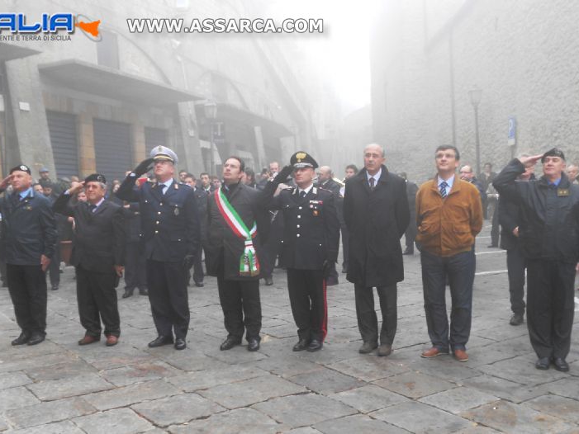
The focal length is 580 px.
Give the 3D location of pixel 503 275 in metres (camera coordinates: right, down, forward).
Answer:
(3.43, 0.94, 9.43)

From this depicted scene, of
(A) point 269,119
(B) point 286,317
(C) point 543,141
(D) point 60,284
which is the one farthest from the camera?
(A) point 269,119

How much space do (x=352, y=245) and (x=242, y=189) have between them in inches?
46.4

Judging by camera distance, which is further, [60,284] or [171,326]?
[60,284]

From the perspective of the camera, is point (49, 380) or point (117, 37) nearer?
point (49, 380)

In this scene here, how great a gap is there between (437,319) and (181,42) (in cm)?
1896

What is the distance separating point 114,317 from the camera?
5.79 metres

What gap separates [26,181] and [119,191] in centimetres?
104

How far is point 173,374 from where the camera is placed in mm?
4682

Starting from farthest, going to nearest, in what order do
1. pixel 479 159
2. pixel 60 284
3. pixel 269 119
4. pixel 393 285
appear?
1. pixel 269 119
2. pixel 479 159
3. pixel 60 284
4. pixel 393 285

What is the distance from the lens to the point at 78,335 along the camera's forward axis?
619 cm

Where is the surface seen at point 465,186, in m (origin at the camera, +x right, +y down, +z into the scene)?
(1.52, -0.27, 5.06)

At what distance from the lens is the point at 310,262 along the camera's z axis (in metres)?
5.28

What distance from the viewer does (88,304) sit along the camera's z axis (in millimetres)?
5842

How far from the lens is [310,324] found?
17.9 feet

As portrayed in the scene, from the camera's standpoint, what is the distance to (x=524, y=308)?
6250mm

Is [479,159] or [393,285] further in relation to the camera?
[479,159]

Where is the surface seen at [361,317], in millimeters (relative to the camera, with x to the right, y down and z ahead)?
(651, 910, 5308)

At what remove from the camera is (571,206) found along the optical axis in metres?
4.70

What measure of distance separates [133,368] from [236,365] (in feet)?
2.82

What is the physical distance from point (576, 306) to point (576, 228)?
2.63 meters

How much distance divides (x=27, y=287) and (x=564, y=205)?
508cm

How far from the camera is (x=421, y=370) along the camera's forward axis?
470 centimetres
